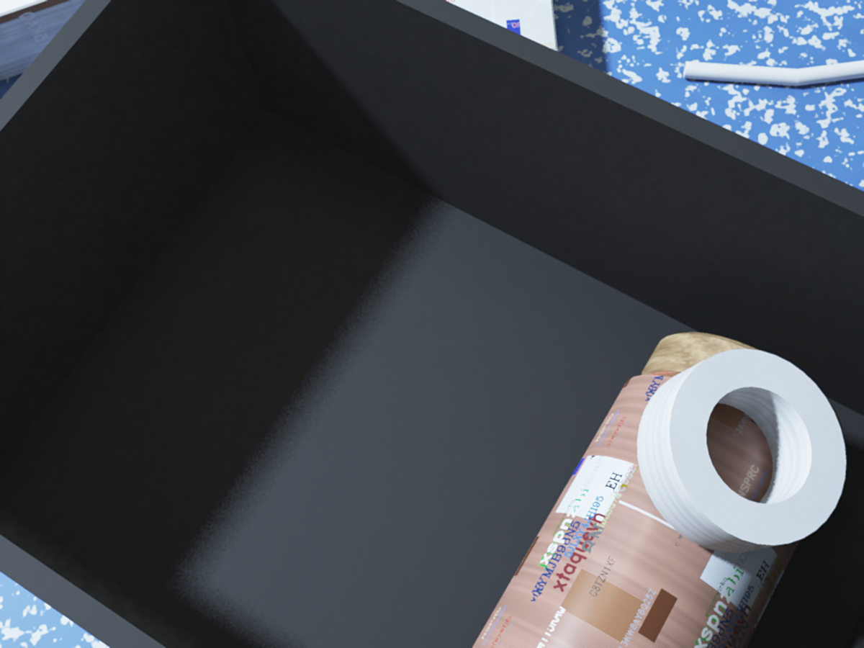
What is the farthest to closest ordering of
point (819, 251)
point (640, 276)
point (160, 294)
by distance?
point (160, 294), point (640, 276), point (819, 251)

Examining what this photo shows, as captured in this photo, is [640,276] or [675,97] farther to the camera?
[675,97]

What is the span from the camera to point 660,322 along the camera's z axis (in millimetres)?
411

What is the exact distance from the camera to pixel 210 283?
0.431 meters

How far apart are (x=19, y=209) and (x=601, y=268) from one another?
202 millimetres

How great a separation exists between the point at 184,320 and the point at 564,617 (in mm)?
194

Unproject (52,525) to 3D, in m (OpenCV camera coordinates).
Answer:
(-0.136, 0.072, 0.398)

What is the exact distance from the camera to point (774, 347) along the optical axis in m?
0.386

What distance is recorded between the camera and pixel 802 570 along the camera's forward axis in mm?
374

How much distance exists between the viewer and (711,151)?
307mm

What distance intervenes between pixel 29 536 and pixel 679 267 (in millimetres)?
227

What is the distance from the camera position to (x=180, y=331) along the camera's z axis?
0.424m

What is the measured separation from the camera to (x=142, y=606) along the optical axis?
1.190 ft

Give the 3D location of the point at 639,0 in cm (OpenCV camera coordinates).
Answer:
(8.8, -13.7, 47.1)

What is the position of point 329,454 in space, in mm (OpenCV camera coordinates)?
(-37, 47, 401)

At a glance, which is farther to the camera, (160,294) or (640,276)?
(160,294)

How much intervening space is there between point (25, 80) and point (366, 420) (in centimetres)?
16.3

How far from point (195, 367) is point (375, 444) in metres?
0.075

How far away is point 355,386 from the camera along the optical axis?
0.410m

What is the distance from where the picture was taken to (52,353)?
0.404 metres

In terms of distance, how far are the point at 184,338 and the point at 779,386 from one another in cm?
22.3

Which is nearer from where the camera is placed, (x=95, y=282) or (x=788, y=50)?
(x=95, y=282)

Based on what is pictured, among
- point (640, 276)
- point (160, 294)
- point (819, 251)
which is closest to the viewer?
point (819, 251)
